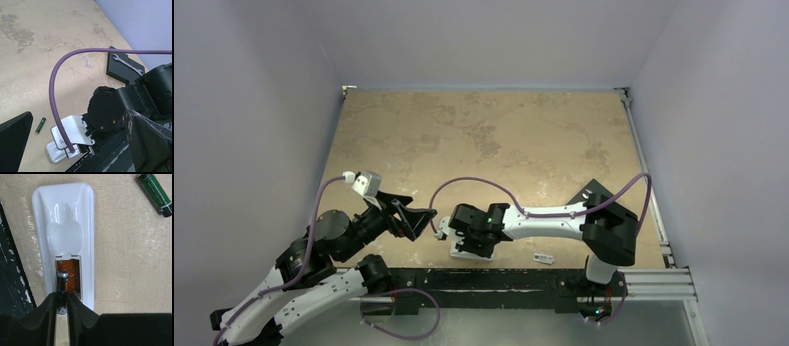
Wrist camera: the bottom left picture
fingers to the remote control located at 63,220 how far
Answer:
Roughly 65mm
